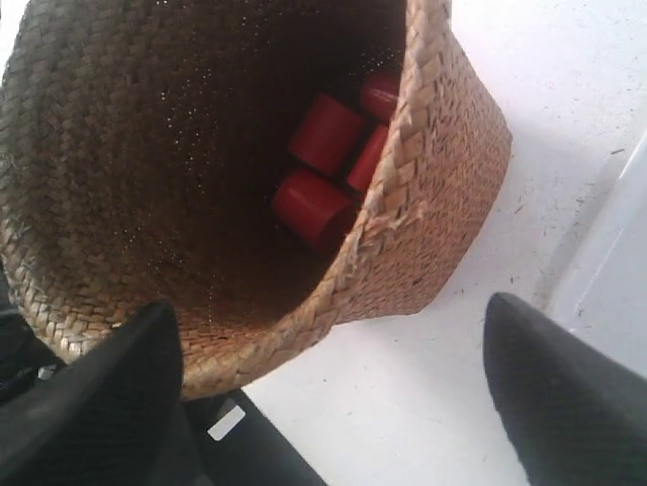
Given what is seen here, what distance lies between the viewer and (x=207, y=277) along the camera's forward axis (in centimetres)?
33.3

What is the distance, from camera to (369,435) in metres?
0.401

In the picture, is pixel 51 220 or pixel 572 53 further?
pixel 572 53

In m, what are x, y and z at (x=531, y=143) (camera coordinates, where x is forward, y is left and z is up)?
(0.373, -0.155, 0.059)

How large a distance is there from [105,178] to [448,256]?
0.726 feet

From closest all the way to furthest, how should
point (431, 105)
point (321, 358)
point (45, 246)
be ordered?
1. point (431, 105)
2. point (45, 246)
3. point (321, 358)

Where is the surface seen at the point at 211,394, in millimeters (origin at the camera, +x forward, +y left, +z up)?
(181, 40, -62)

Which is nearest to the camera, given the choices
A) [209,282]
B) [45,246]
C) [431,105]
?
[431,105]

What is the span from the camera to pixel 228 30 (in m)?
0.344

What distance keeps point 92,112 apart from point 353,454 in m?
0.319

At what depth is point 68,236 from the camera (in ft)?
0.941

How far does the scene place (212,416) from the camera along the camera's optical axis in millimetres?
482

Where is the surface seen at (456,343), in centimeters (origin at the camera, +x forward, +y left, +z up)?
(37.7, -10.1, -9.2)

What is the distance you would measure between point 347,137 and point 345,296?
0.267 meters

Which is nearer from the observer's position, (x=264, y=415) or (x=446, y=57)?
(x=446, y=57)

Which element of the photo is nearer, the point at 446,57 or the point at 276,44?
the point at 446,57

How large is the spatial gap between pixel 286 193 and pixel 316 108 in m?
0.073

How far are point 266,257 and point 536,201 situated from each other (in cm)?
20.7

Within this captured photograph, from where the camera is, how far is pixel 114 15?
297 millimetres

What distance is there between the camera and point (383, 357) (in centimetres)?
40.4

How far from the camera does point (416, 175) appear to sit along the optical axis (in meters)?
0.156

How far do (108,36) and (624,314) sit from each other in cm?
36.8

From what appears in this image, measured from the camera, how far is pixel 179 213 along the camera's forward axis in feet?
1.171
